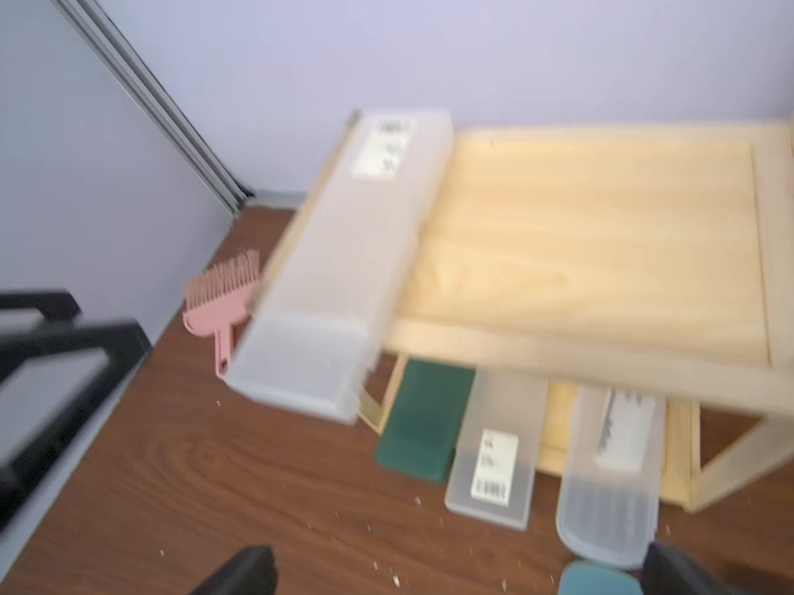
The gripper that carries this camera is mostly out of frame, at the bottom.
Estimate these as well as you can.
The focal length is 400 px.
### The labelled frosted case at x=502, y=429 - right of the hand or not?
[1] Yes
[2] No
[1]

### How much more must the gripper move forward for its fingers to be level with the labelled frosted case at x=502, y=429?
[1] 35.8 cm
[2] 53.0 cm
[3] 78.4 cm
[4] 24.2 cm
[4]

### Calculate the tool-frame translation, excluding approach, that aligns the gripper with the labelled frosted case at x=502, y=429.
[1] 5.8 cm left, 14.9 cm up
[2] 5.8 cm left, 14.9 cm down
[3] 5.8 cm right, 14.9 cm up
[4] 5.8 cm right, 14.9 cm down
[4]

